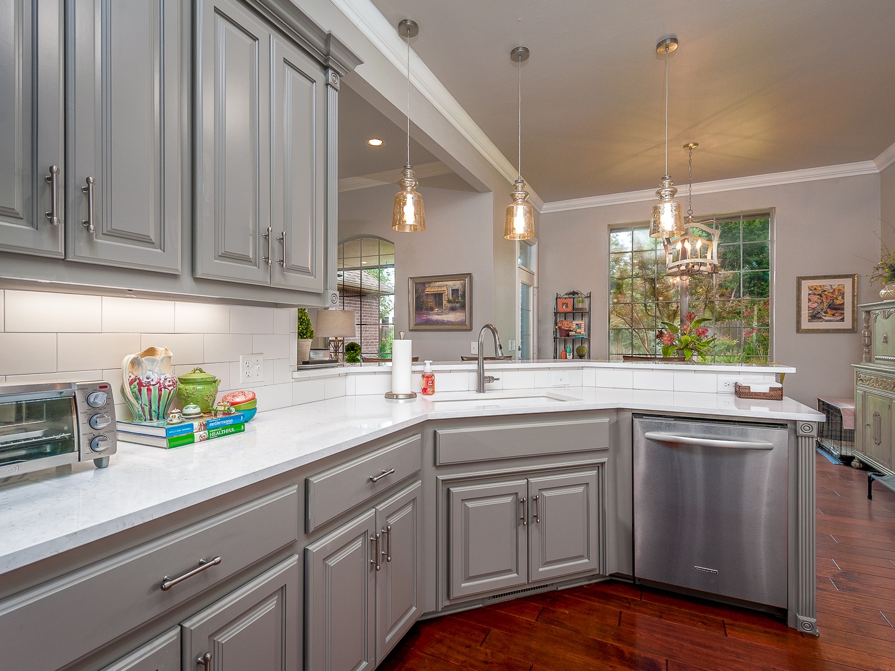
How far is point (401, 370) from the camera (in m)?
2.301
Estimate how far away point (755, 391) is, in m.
2.334
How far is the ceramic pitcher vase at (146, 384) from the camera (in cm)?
137.5
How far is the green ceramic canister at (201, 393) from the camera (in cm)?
151.2
